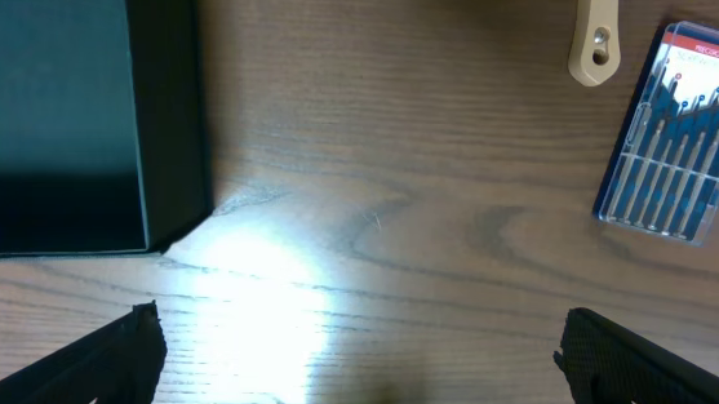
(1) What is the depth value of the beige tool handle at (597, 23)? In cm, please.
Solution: It's 24.5 centimetres away.
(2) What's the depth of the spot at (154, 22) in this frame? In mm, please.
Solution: Close to 206 millimetres.
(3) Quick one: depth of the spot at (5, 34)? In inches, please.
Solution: The depth is 9.9 inches.
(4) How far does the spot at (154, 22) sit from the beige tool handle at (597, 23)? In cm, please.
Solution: That's roughly 24.9 centimetres.
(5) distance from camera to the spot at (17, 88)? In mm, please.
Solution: Somewhere near 258 millimetres.
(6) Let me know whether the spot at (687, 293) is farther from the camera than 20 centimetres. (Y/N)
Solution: Y
